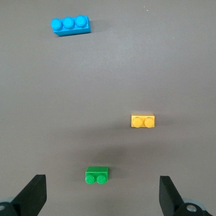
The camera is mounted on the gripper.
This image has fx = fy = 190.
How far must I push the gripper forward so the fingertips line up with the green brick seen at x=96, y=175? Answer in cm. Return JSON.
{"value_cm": 36.6}
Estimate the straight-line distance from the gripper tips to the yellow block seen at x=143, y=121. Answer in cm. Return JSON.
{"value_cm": 36.2}
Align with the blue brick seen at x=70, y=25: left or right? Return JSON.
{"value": "left"}
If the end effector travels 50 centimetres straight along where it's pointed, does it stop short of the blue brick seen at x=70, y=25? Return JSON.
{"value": false}
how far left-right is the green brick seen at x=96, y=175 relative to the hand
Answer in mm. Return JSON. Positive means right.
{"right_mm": -43}
